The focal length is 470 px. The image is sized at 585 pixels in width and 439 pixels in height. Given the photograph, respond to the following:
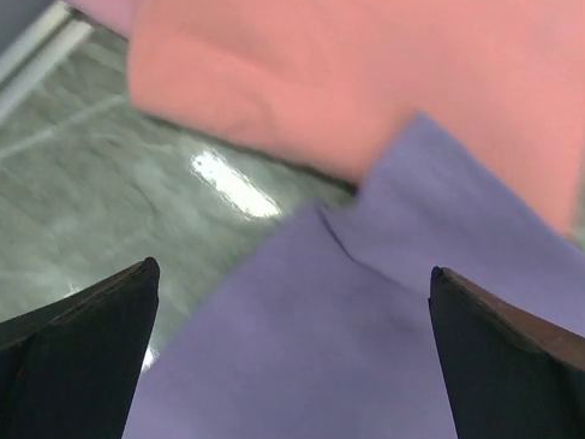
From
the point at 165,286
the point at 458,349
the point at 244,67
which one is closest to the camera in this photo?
the point at 458,349

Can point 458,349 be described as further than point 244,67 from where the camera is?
No

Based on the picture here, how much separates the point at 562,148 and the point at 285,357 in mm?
198

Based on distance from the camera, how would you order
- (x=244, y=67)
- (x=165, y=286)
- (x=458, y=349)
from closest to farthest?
(x=458, y=349) < (x=244, y=67) < (x=165, y=286)

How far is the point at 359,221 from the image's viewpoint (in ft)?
0.920

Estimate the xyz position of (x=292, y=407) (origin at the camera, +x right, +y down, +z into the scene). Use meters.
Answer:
(0.000, 0.109, 0.274)

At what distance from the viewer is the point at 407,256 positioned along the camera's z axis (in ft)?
0.925

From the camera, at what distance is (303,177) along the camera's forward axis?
27.9 centimetres

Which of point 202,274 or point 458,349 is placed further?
point 202,274

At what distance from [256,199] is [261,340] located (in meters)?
0.082

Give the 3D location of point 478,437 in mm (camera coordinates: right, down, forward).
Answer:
(42, 50, 105)

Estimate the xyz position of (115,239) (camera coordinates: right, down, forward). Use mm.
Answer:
(-100, 12, 270)

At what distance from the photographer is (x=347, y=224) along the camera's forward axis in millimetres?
280

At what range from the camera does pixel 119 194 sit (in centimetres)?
27.1

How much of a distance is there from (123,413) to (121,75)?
207mm

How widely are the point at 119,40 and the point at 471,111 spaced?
202 mm

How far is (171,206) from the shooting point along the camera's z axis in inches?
10.73

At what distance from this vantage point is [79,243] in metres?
0.268

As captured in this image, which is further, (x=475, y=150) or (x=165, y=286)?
(x=165, y=286)

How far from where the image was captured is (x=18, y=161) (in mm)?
267

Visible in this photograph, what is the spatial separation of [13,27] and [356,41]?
19.5cm

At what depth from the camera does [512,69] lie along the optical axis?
0.251 meters

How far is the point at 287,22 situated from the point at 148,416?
22.7cm
